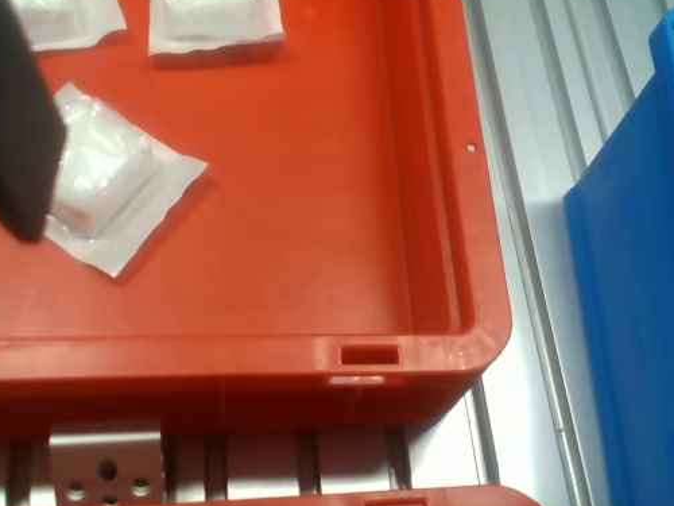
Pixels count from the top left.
pixel (175, 379) range from camera (centimetres) = 29.0
camera range to pixel (634, 162) (centimetres) = 36.4
bandages in frame = yes
